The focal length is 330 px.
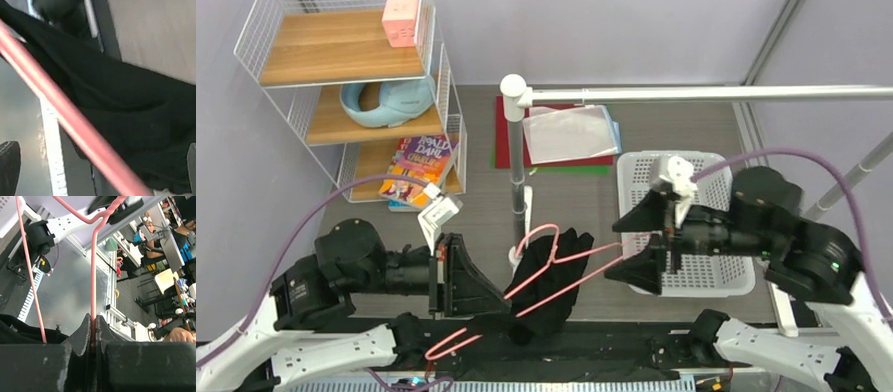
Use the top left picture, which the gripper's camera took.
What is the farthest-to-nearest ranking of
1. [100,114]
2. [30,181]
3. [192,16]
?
1. [192,16]
2. [30,181]
3. [100,114]

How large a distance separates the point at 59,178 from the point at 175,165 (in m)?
0.189

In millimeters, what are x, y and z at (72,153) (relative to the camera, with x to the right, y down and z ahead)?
(-41, 92, 537)

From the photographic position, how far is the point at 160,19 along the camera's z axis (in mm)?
605

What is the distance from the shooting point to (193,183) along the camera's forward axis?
5.29 inches

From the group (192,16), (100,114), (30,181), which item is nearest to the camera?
(100,114)

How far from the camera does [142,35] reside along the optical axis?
60.1 cm

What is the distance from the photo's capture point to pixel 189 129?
453mm

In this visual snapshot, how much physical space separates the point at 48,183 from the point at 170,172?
199mm

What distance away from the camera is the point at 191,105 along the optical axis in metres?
0.447

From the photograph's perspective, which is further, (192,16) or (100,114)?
(192,16)

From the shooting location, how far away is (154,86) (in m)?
0.435

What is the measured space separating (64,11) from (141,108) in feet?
0.678

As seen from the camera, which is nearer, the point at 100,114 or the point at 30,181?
the point at 100,114

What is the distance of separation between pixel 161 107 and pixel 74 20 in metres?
0.235

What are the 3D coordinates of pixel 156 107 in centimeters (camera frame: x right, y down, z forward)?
(7.8, 1.3, 43.4)

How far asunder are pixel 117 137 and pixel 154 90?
0.082 metres

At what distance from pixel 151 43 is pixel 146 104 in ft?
0.618

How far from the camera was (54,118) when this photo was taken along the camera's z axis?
0.572m

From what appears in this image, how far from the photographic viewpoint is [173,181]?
45.4 centimetres

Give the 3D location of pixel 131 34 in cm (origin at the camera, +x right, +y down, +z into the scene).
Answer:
(6.3, -11.6, 60.8)

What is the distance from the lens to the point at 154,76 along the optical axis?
1.427ft
